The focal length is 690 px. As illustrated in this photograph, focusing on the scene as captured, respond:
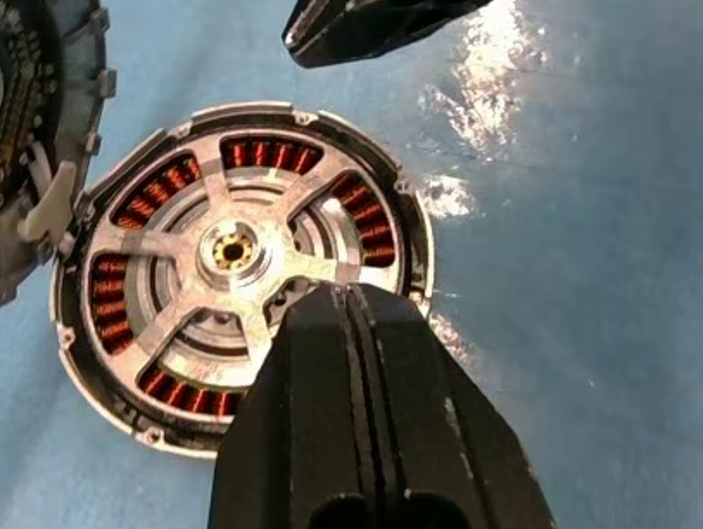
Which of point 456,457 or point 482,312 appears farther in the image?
point 482,312

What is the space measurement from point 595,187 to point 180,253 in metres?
0.120

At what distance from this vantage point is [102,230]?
16.6 centimetres

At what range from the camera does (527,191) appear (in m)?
0.205

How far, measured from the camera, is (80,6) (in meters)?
0.147

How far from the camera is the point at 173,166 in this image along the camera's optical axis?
0.176 metres

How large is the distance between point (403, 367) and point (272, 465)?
0.018 metres

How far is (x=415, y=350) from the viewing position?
0.080m

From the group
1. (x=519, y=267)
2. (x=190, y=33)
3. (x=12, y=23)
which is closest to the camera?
(x=12, y=23)

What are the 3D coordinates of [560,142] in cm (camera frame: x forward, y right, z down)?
(21.1, 6.3, -3.7)

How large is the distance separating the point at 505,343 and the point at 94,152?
0.385 ft

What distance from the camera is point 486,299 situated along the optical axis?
0.190 m

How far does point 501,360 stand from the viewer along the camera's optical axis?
0.601 feet

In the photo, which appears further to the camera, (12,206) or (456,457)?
(12,206)

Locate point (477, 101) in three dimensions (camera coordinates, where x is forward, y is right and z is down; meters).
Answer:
(0.219, 0.040, -0.052)

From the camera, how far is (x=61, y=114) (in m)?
0.153

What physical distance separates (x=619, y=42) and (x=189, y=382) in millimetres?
175

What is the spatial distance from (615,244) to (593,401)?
4.5 cm

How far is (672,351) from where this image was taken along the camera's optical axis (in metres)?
0.183

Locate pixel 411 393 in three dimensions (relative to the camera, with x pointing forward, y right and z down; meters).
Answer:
(0.074, 0.006, 0.013)

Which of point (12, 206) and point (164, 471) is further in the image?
point (164, 471)

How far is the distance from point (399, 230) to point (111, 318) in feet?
0.239

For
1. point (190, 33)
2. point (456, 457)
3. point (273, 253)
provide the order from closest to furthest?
point (456, 457) → point (273, 253) → point (190, 33)
